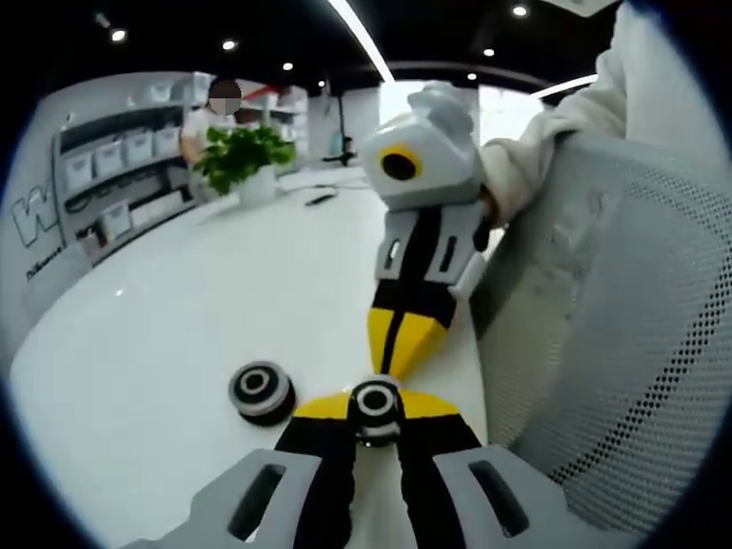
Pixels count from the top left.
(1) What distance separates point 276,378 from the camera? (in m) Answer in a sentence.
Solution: The camera is separated from point 276,378 by 0.138 meters.
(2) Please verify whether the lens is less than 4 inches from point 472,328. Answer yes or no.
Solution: no
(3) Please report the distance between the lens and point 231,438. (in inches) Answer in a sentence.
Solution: From the viewpoint of this photo, point 231,438 is 4.4 inches away.
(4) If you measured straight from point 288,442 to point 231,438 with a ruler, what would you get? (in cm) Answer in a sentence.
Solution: The 3D distance between point 288,442 and point 231,438 comes to 9.2 centimeters.
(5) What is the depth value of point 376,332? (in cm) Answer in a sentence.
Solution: The camera is separated from point 376,332 by 15.9 centimeters.
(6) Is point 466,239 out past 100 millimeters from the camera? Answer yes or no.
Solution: yes
